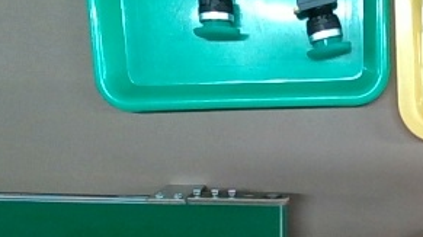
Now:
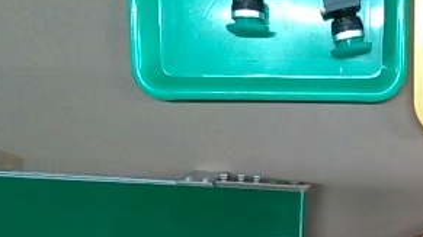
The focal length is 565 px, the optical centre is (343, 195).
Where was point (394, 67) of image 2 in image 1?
[376, 68]
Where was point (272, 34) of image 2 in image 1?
[244, 36]
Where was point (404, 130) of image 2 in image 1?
[390, 133]
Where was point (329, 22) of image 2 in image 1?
[304, 21]
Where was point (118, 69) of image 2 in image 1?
[82, 80]
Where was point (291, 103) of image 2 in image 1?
[268, 110]
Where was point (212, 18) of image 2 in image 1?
[180, 21]
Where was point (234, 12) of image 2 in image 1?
[202, 14]
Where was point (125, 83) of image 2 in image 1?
[91, 95]
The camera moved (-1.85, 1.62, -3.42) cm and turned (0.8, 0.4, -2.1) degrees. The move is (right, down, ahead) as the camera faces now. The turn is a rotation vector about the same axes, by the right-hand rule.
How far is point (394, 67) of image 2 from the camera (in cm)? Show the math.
Same point in image 1: (376, 68)
Lens distortion: small
With the camera's turn undone = (376, 68) rotated by (-0.8, -0.4, 2.1) degrees = (376, 78)
Shift in x = 376 - 394 = -18 px
Pixels from centre = 376 - 343 = 33 px
Depth = (focal length * move right - pixels from centre * move ahead) / shift = (565 * (-1.85) - 33 * (-3.42)) / (-18) = (-1045.25 - (-112.86)) / (-18) = -932.39 / (-18) = 51.8 cm
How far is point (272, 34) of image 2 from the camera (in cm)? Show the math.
Same point in image 1: (244, 36)
Lens distortion: small
With the camera's turn undone = (244, 36) rotated by (-0.8, -0.4, 2.1) degrees = (246, 41)
Shift in x = 246 - 272 = -26 px
Pixels from centre = 246 - 343 = -97 px
Depth = (focal length * move right - pixels from centre * move ahead) / shift = (565 * (-1.85) - (-97) * (-3.42)) / (-26) = (-1045.25 - 331.74) / (-26) = -1376.99 / (-26) = 53.0 cm
